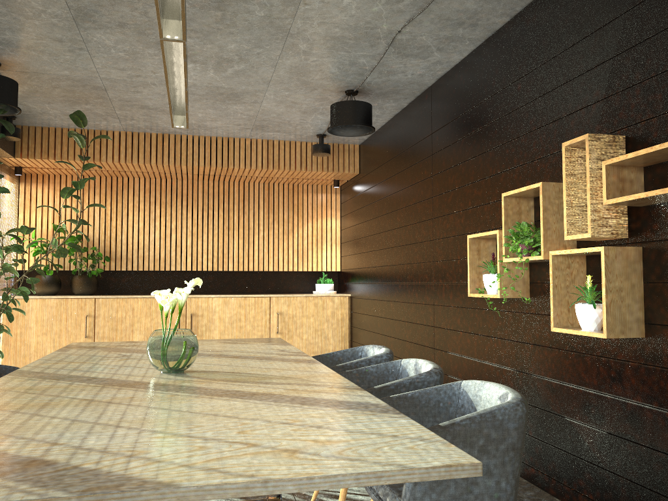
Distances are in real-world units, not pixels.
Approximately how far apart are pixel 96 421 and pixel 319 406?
86 cm

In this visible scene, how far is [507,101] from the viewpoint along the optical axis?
454 cm

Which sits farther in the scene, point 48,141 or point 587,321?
point 48,141

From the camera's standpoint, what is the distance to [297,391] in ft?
8.93

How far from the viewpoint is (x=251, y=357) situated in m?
4.01

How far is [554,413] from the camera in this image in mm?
3907

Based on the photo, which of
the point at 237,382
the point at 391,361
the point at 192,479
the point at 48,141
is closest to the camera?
the point at 192,479

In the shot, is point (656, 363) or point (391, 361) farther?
point (391, 361)

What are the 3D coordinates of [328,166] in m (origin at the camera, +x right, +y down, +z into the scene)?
(-0.08, -1.23, 8.47)

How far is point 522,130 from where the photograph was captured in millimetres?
4317

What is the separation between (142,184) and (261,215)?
1.88 meters

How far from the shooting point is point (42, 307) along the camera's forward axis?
7.93 meters

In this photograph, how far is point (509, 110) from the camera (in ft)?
14.8

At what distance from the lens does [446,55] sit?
206 inches

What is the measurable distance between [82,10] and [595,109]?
3714mm

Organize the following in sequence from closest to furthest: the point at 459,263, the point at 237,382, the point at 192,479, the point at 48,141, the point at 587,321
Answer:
1. the point at 192,479
2. the point at 237,382
3. the point at 587,321
4. the point at 459,263
5. the point at 48,141

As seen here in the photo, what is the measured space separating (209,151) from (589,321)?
19.7 ft

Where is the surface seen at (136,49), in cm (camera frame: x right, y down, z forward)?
(-173, -177, 508)

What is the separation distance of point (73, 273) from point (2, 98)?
3.68m

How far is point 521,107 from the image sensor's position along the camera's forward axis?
4.34 metres

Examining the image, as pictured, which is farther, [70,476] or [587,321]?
[587,321]

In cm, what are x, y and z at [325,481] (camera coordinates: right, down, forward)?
(-2, 61, 153)

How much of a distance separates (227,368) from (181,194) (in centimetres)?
627
